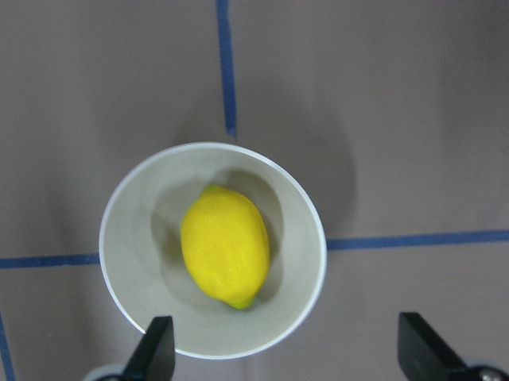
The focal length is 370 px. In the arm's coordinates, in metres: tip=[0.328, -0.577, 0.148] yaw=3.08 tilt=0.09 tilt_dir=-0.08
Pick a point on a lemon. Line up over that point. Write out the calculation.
Lemon: at (223, 232)
Where the gripper would land: (287, 244)
Offset right in the picture ≈ -0.043 m
Offset up in the picture ≈ 0.019 m
Picture right, in the arm's axes = (cos(yaw), sin(yaw)) = (cos(3.08), sin(3.08)) = (-0.998, 0.062)
Picture up, in the arm's axes = (-sin(yaw), cos(yaw)) = (-0.062, -0.998)
Move = offset right × picture right + offset up × picture up = -0.043 × (-0.998, 0.062) + 0.019 × (-0.062, -0.998) = (0.042, -0.022) m
New position = tip + move = (0.328, -0.577) + (0.042, -0.022) = (0.370, -0.599) m
Distance to move = √(0.042² + (-0.022)²) = 0.047 m
Lined up to begin with (within 0.02 m)? 0.047 ≥ 0.02, so no
